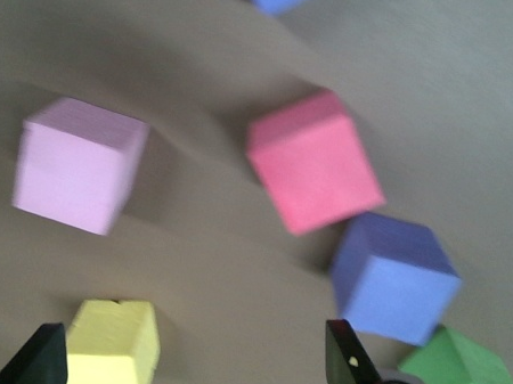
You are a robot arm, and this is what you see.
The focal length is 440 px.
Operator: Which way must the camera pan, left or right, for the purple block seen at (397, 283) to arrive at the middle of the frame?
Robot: right
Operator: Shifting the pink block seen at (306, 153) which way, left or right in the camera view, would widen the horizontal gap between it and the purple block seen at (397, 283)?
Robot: left
